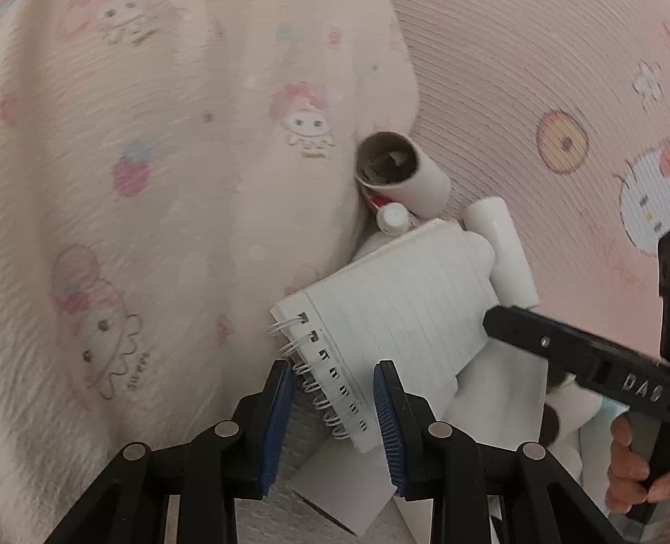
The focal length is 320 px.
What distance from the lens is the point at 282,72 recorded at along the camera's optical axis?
13.0 cm

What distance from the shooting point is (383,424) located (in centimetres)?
9.4

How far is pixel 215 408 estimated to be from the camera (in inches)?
4.07

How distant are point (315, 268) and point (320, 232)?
0.018 metres

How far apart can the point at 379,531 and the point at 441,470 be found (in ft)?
0.467

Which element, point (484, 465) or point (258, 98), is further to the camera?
point (258, 98)

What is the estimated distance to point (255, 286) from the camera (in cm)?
12.3

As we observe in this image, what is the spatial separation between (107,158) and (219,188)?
4.4 cm

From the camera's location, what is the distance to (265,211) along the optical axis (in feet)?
0.419

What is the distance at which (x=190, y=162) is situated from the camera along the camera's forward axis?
95 mm

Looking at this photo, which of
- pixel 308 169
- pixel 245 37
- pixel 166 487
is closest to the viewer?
pixel 166 487

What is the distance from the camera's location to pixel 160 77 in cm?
7.8

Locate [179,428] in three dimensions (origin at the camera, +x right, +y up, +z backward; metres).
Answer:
(-0.054, -0.053, -0.090)

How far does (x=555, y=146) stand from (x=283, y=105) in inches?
11.71

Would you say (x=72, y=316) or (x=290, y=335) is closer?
(x=72, y=316)

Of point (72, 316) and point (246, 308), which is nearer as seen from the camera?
point (72, 316)

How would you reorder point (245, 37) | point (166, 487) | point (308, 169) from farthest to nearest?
point (308, 169), point (245, 37), point (166, 487)

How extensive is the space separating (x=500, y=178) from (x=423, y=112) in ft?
0.335

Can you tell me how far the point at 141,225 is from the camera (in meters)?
0.082

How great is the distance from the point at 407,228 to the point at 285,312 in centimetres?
8.6

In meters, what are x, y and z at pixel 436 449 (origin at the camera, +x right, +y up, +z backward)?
(0.025, -0.044, -0.067)

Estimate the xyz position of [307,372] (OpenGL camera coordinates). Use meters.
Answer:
(-0.011, -0.041, -0.124)

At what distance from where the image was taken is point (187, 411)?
9.4cm
